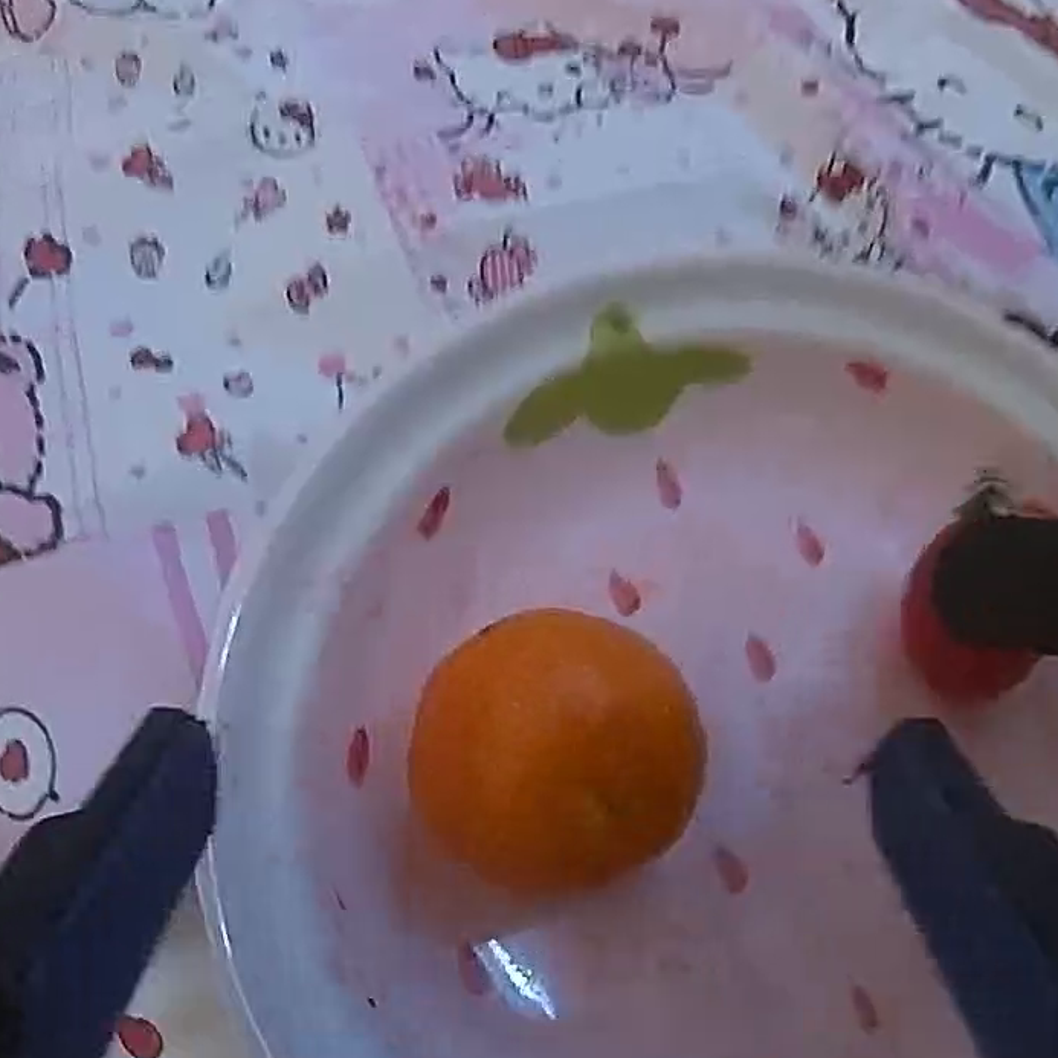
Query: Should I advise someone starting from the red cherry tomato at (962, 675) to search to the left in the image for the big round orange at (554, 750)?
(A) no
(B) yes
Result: (B) yes
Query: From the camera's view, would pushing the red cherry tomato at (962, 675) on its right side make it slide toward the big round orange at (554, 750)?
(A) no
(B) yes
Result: (B) yes
